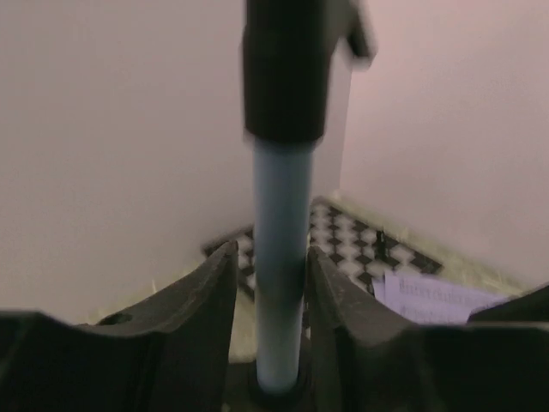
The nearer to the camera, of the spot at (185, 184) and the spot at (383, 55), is the spot at (185, 184).
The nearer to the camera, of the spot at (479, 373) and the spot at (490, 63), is the spot at (479, 373).
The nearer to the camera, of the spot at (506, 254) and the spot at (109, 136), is the spot at (109, 136).
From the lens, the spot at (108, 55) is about 473 mm away.
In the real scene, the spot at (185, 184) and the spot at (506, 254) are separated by 605 mm, point to point.
